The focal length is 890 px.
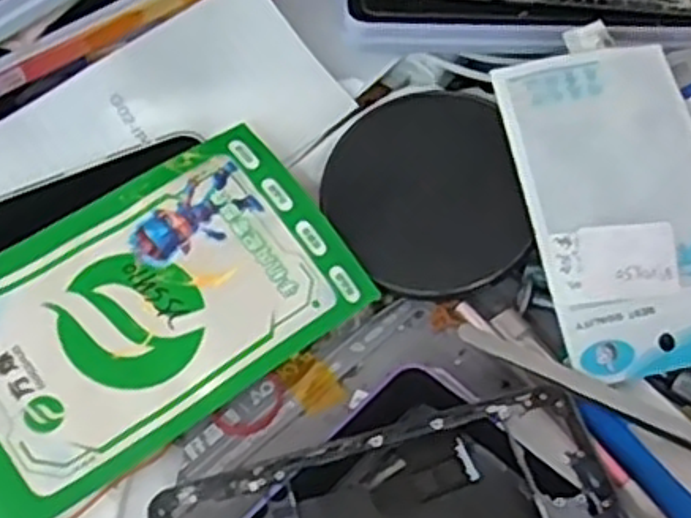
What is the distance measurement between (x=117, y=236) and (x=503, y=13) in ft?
0.663

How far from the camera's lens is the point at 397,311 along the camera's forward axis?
386mm

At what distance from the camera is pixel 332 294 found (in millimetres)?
366

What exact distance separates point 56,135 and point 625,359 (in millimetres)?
255

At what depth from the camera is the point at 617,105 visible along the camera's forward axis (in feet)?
1.249

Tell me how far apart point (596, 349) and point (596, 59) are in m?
0.126

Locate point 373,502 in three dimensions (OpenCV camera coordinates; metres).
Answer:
(0.010, 0.089, 0.321)

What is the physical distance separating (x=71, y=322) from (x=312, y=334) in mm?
95

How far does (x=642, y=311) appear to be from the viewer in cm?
35.6

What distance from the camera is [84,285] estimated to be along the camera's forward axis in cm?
35.3

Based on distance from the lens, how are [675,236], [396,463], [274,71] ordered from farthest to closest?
[274,71] → [675,236] → [396,463]

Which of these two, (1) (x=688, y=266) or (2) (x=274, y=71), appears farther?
(2) (x=274, y=71)

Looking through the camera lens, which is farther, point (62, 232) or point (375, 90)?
point (375, 90)

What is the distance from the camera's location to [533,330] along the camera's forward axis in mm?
372

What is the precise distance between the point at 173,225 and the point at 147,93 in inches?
2.80

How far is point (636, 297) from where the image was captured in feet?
1.170

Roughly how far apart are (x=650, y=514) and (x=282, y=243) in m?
0.177

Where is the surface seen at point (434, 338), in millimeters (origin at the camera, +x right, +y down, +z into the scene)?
(38, 34, 380)

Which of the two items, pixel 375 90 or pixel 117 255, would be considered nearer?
pixel 117 255

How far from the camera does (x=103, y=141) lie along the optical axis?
392mm

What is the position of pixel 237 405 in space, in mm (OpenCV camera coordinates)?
(-44, 60, 360)

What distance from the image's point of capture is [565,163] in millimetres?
372

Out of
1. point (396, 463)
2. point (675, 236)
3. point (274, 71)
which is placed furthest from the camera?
point (274, 71)
